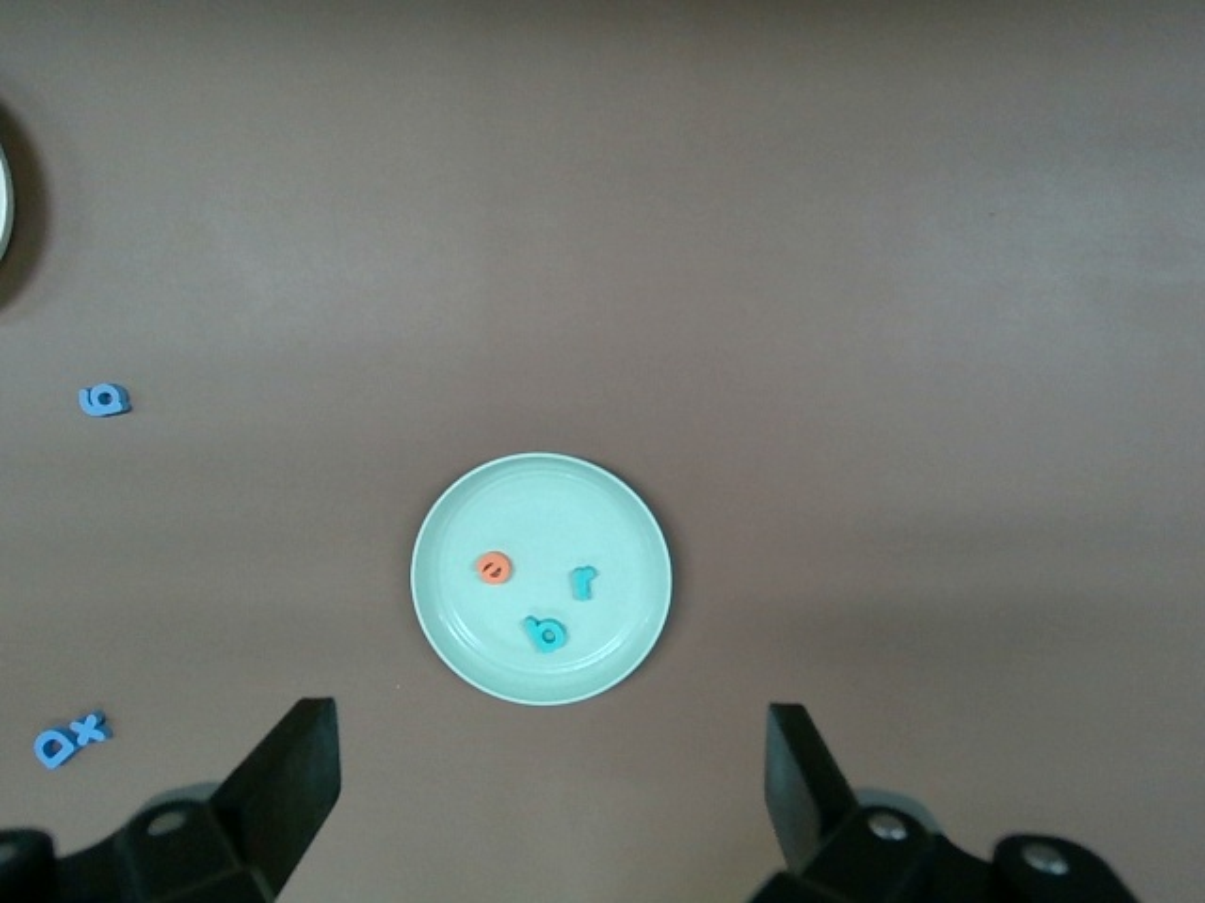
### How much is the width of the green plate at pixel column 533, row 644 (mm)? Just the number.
197

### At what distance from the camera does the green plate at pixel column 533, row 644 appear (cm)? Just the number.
57.5

